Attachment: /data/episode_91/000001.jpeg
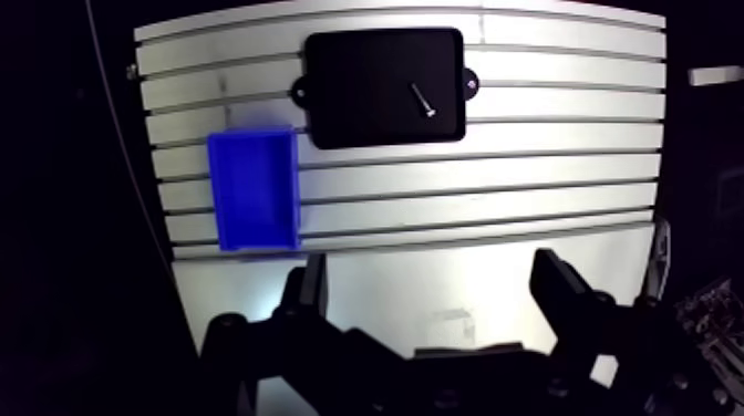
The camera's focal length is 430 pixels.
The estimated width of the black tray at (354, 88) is 15.0 cm.
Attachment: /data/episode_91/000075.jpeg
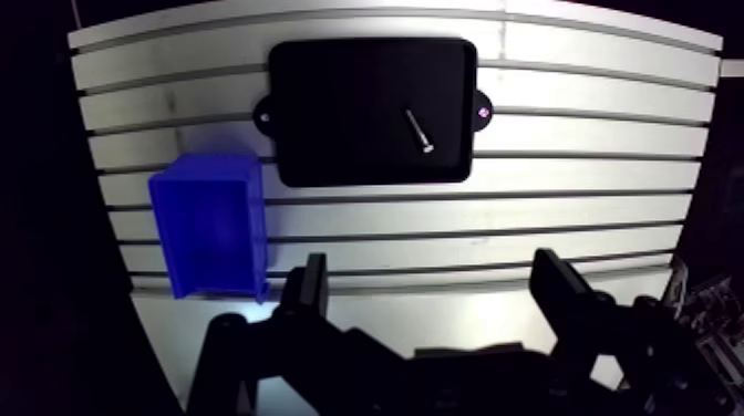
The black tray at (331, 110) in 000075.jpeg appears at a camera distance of 41.3 cm.
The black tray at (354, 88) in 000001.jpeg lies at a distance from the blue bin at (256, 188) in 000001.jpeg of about 19.0 cm.
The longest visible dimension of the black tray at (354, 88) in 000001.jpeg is 24.4 cm.
